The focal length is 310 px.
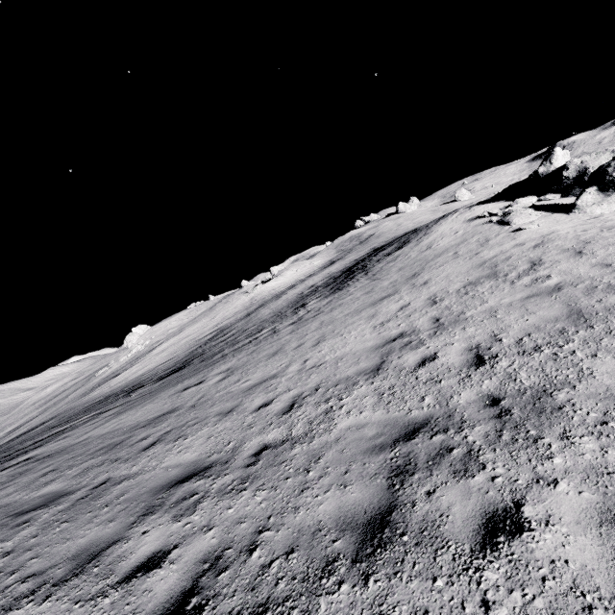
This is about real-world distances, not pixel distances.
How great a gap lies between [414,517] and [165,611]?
274 centimetres

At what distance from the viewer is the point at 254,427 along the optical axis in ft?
22.7

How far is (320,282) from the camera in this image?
29.2 meters

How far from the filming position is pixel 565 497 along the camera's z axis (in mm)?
2889

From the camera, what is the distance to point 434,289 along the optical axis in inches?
432

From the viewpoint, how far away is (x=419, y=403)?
17.9 feet

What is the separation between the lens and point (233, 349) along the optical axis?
18156mm

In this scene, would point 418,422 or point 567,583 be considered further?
point 418,422

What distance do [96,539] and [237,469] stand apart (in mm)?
2271

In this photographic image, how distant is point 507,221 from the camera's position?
14.7m

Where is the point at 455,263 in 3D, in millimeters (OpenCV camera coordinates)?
(6120, -1814, 12758)

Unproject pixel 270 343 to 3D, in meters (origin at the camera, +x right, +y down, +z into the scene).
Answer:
(-1.73, 1.68, 14.35)

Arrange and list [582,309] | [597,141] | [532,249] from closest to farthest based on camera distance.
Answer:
[582,309] → [532,249] → [597,141]

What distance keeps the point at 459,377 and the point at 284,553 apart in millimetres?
4131

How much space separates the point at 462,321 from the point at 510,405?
371 cm

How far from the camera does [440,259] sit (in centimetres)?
1419

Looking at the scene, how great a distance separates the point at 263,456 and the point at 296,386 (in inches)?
107

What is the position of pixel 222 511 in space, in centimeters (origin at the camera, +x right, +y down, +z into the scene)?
(-123, 295, 445)

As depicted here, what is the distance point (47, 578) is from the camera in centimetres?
425

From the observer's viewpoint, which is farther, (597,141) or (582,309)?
(597,141)

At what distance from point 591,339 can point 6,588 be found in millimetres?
9793

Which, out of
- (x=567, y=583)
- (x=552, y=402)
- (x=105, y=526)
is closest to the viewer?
(x=567, y=583)

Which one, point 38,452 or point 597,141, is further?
point 597,141
